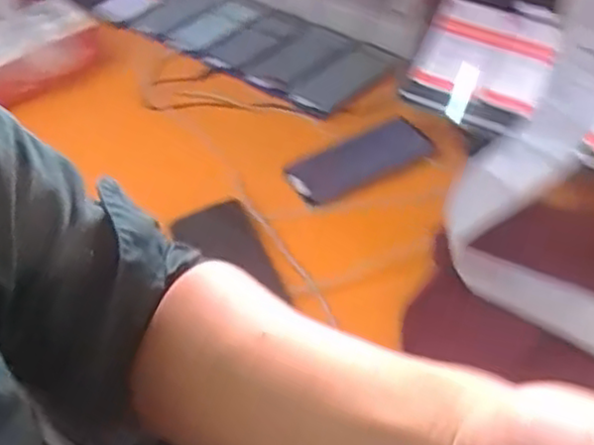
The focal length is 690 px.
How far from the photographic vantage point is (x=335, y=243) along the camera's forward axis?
2.338 ft

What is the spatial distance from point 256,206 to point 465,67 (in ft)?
0.915

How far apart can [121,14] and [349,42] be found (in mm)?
366

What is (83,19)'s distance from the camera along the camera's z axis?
0.949m

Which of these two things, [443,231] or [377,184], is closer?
[443,231]

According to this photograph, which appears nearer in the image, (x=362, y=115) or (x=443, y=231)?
(x=443, y=231)

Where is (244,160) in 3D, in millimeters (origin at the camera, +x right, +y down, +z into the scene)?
(-61, -73, 802)

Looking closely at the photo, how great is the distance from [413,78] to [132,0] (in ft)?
1.666

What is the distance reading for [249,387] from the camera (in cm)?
27.7

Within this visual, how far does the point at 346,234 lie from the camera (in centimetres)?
71.3

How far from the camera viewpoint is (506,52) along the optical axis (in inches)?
29.15

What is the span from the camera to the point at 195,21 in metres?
1.023

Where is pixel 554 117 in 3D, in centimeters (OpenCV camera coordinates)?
(22.9, -9.3, 61.1)

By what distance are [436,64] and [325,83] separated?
0.154 meters

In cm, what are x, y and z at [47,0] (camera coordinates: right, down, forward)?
(-35.0, -31.1, 96.0)

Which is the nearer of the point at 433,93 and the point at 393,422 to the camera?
the point at 393,422

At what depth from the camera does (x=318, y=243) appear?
28.22 inches

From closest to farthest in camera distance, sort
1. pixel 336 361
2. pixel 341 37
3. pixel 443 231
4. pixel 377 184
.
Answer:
pixel 336 361, pixel 443 231, pixel 377 184, pixel 341 37

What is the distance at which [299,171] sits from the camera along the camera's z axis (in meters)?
0.771

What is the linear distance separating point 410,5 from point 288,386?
74.0 cm

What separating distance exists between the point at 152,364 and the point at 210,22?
0.781m

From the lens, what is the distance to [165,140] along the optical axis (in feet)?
2.754

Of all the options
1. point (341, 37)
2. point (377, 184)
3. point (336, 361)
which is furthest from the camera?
point (341, 37)
